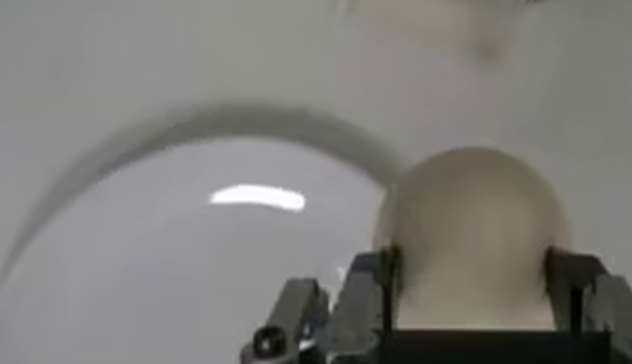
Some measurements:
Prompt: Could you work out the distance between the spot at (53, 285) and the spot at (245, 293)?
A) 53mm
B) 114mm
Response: B) 114mm

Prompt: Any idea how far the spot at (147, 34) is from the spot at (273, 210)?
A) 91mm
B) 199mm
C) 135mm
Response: C) 135mm

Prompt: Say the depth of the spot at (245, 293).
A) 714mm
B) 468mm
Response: B) 468mm

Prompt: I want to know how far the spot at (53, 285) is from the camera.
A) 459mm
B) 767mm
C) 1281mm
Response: A) 459mm

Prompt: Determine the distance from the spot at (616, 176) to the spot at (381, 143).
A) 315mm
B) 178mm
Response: B) 178mm

